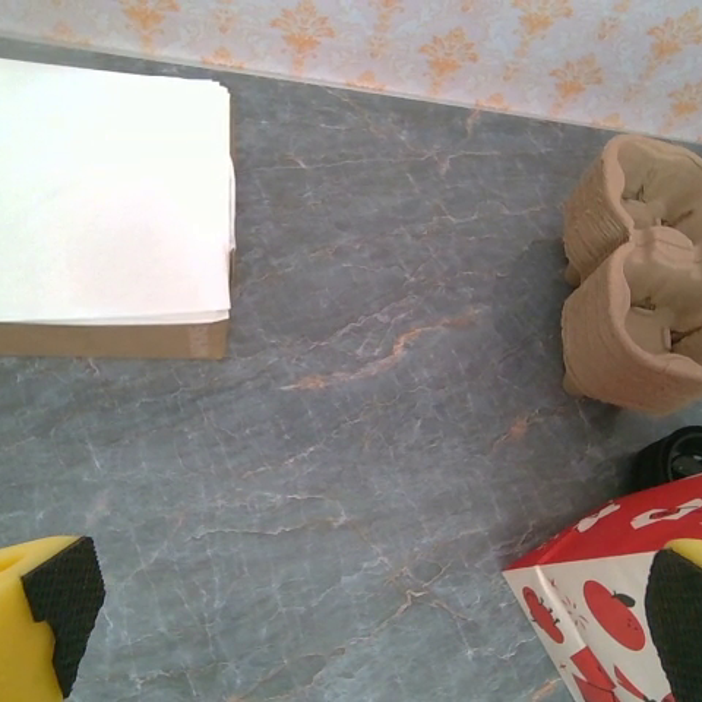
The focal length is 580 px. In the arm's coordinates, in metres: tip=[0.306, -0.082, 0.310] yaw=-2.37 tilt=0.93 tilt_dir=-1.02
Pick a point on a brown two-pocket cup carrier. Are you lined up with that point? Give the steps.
Brown two-pocket cup carrier: pixel (645, 278)
Where the gripper would land if lowered straight down: (249, 611)
Error right in the picture ≈ 0.264 m
Error up in the picture ≈ 0.222 m
Picture right, in the arm's axes = (cos(yaw), sin(yaw)) = (cos(-2.37), sin(-2.37)) = (-0.717, -0.697)
Picture up, in the arm's axes = (-sin(yaw), cos(yaw)) = (0.697, -0.717)
Move = error right · picture right + error up · picture up = 0.264 · (-0.717, -0.697) + 0.222 · (0.697, -0.717) = (-0.035, -0.343) m
Target = tip + move = (0.306, -0.082) + (-0.035, -0.343) = (0.271, -0.425) m
Length of the move = √((-0.035)² + (-0.343)²) = 0.345 m
Lined up (within 0.02 m)? 0.345 ≥ 0.02, so no
